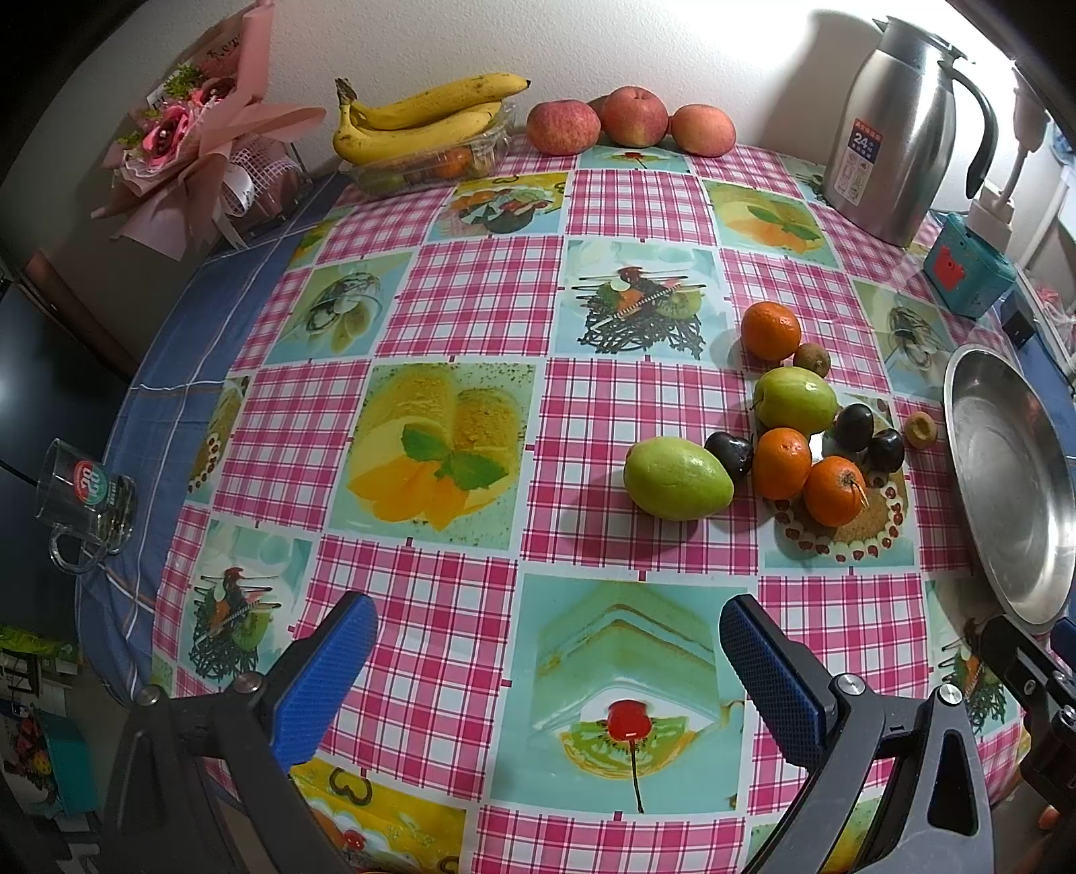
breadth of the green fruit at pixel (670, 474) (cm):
3.7
